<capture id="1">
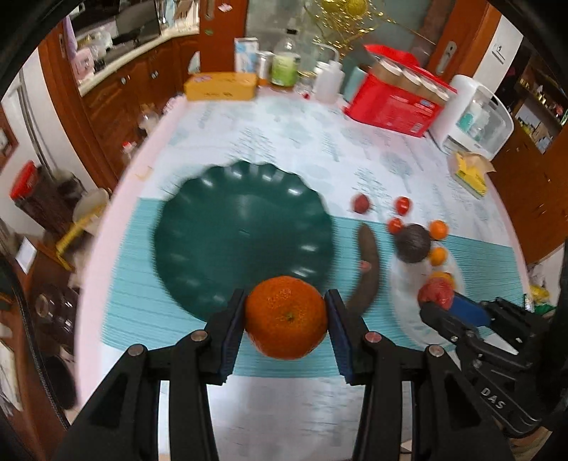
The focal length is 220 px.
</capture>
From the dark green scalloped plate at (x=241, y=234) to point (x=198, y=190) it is 9.2 cm.
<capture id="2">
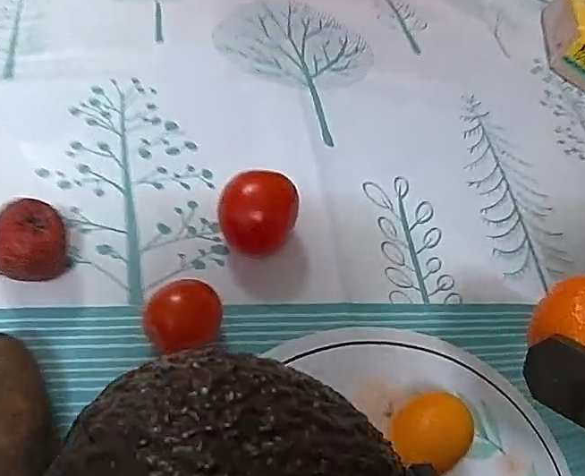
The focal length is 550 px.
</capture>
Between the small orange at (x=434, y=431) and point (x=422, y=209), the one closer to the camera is the small orange at (x=434, y=431).
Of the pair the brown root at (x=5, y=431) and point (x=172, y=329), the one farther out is point (x=172, y=329).
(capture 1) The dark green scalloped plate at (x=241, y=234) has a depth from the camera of 27.9 cm.
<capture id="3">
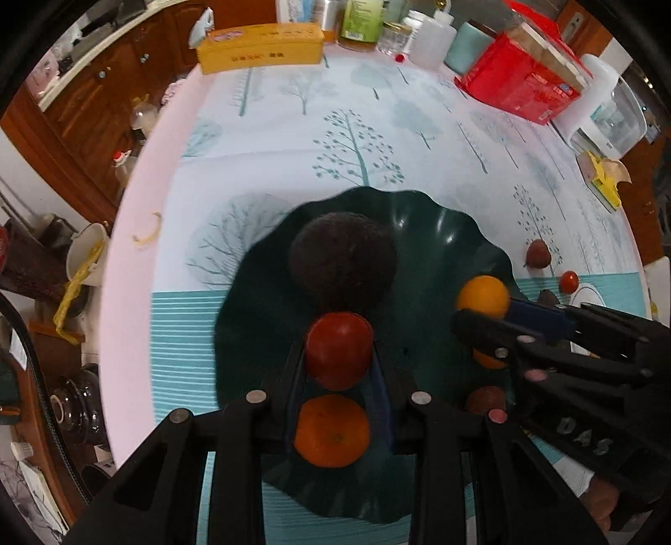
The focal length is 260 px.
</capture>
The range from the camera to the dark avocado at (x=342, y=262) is 12.3 cm.
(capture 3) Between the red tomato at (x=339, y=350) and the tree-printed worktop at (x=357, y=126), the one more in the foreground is the red tomato.
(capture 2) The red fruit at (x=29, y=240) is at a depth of 17.9 cm.
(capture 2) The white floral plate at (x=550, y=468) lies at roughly 21.5 cm from the camera.
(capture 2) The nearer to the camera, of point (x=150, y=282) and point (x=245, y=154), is point (x=150, y=282).
